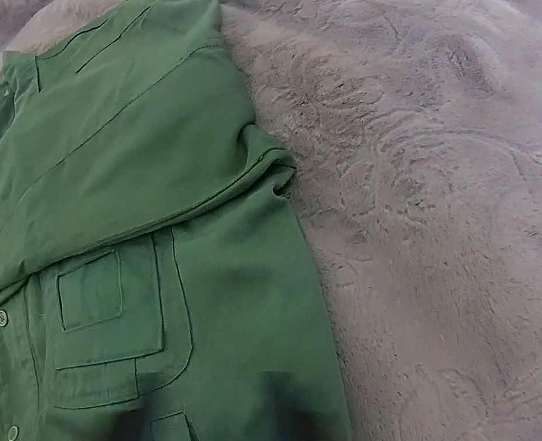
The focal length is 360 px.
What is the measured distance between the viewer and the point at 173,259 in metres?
0.18

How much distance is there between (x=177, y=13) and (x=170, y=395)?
0.26 meters

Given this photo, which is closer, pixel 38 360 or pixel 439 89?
pixel 439 89

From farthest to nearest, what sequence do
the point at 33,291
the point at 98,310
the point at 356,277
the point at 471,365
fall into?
the point at 33,291 > the point at 98,310 > the point at 356,277 > the point at 471,365

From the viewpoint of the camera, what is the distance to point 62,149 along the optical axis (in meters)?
0.24

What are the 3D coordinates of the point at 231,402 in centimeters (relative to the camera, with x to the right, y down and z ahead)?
(-1.6, 7.8, 14.1)

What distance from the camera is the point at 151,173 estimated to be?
198 mm

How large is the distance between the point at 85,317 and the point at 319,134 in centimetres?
16.8

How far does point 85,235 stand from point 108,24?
8.06 inches

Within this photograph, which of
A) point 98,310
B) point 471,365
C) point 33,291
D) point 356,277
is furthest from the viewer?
point 33,291

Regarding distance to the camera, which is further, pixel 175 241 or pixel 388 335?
pixel 175 241

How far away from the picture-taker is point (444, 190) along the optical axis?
0.486ft

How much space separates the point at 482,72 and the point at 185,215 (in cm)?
17.8

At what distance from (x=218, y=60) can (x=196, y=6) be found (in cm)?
7.1

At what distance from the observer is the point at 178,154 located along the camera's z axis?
0.640 ft

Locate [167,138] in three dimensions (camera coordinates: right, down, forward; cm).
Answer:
(-5.9, -5.0, 20.1)

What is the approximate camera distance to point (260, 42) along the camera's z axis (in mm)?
212

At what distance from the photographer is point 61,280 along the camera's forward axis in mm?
208

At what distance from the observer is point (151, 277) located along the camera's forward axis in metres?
0.18

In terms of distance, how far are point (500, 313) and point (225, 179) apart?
0.14m

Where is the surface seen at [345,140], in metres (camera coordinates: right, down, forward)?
(0.037, -0.040, 0.172)

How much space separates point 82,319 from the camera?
0.622 ft

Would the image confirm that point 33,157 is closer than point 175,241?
No
